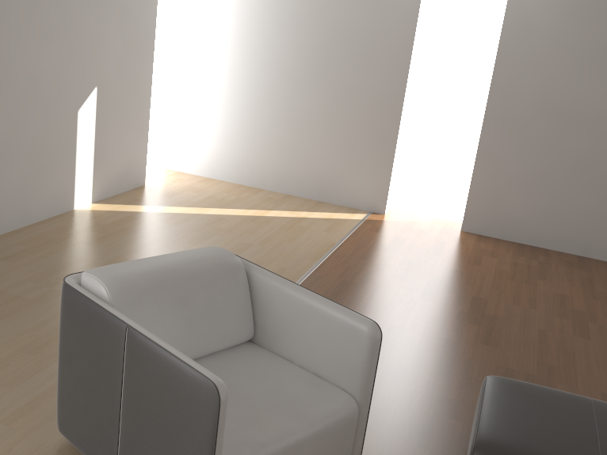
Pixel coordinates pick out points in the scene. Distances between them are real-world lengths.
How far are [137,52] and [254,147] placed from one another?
147cm

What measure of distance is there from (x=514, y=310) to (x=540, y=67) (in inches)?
89.6

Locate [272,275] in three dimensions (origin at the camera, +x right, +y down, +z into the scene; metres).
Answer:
(-0.12, 0.19, 2.80)

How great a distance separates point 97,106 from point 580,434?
424cm

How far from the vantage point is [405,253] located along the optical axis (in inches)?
215

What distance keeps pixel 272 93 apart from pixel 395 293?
2.73m

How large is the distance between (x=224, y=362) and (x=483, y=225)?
406 cm

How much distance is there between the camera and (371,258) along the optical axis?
17.2 feet

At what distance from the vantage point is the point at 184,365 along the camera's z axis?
2.04m

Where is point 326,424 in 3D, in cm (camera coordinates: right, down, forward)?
(8, 67, 239)

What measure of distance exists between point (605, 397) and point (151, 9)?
178 inches

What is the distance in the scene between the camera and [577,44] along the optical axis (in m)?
5.64

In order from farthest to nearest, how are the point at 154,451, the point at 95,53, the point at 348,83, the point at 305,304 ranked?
the point at 348,83
the point at 95,53
the point at 305,304
the point at 154,451

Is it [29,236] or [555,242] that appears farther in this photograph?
[555,242]

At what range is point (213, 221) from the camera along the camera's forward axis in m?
5.61

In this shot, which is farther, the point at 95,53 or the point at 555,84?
the point at 555,84

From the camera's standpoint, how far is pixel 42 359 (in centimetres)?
324

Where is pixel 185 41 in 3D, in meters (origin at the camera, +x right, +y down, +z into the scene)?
(-1.13, -1.78, 6.70)

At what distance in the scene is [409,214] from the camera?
6.60 meters

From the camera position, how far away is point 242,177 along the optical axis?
6.85 m

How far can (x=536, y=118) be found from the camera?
5.87m

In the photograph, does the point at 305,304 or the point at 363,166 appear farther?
the point at 363,166

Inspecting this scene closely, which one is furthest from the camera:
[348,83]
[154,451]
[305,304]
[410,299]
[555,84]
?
[348,83]
